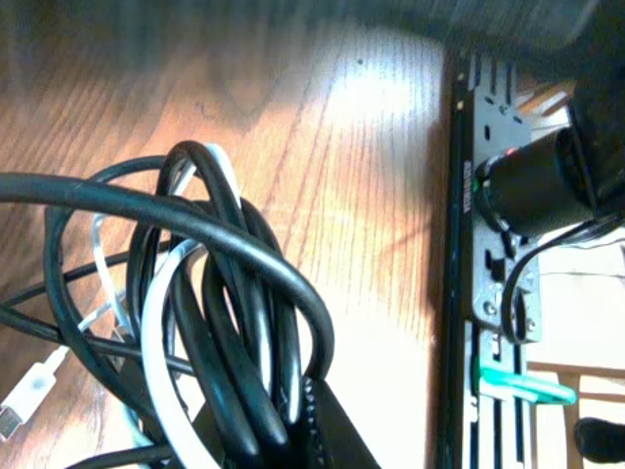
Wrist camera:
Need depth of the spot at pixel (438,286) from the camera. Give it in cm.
Approx. 32.5 cm
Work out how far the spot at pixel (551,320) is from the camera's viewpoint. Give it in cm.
Approx. 180.1 cm
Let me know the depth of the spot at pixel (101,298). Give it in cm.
Approx. 20.3 cm
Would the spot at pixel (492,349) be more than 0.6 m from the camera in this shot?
No
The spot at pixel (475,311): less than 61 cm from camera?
Yes
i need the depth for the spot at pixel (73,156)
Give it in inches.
Approx. 8.5 in
